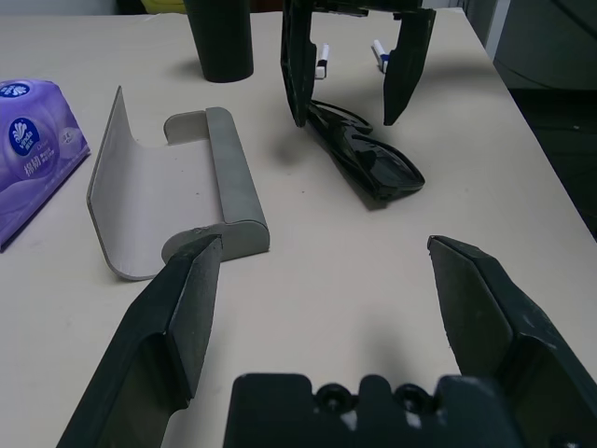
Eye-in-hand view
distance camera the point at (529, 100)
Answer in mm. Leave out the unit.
2041
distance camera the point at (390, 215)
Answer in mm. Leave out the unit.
225
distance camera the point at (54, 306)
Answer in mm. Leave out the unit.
186
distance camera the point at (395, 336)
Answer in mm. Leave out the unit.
161
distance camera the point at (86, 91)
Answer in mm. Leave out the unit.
430
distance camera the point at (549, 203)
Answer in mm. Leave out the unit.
222
